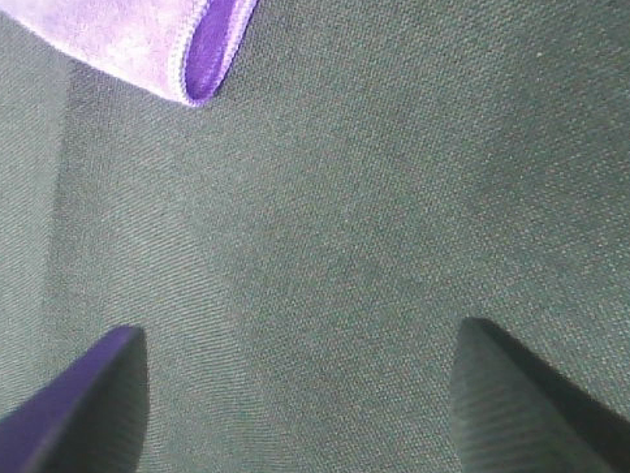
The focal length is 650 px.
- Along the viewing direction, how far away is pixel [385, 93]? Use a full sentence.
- In camera coordinates, pixel [385, 93] has a depth of 22.8 cm.
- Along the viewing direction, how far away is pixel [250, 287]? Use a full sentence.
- In camera coordinates, pixel [250, 287] has a depth of 27.7 cm.
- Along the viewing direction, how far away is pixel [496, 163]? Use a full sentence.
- In camera coordinates, pixel [496, 163] has a depth of 22.2 cm.
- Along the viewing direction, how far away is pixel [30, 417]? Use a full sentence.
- In camera coordinates, pixel [30, 417] has a depth of 8.5 cm.
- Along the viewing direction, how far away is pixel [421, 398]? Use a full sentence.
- In camera coordinates, pixel [421, 398] has a depth of 26.1 cm.
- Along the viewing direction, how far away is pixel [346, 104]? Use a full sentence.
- In camera coordinates, pixel [346, 104] has a depth of 23.5 cm.
